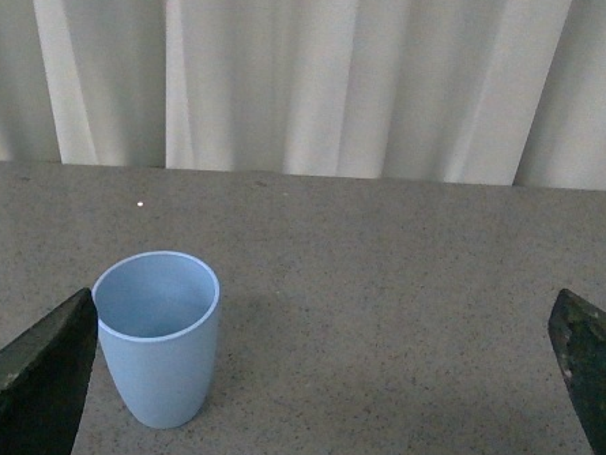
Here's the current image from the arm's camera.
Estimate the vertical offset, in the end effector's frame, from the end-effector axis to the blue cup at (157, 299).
7.4 inches down.
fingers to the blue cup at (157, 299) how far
11.9 inches.
